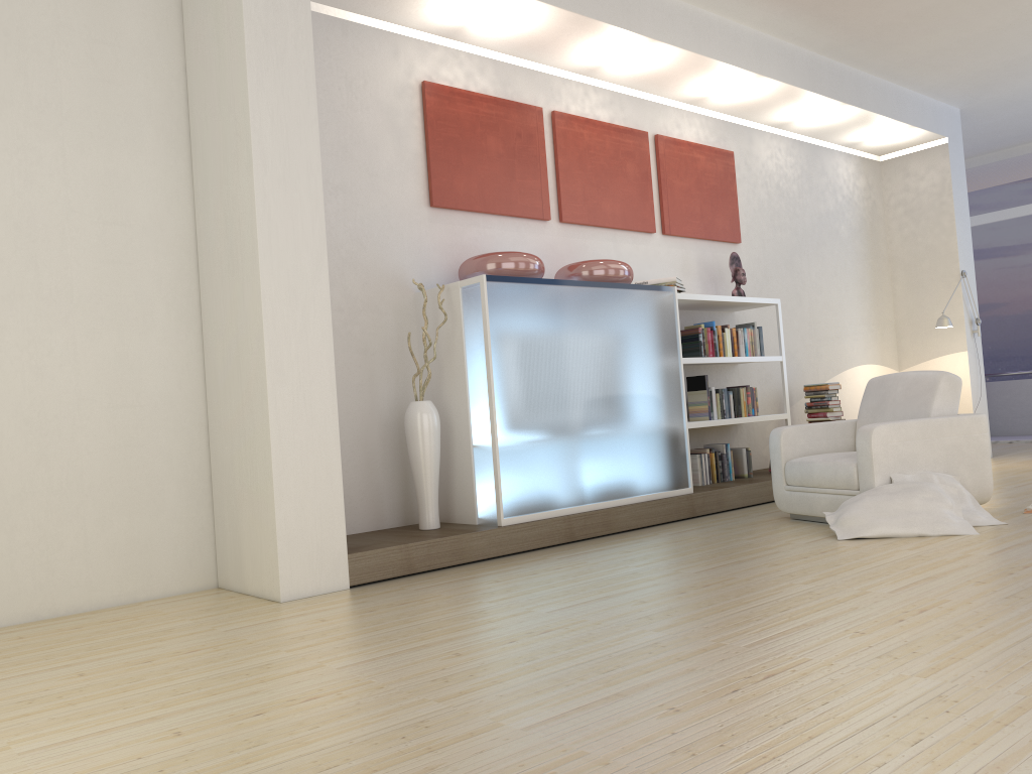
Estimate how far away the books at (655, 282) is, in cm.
661.9
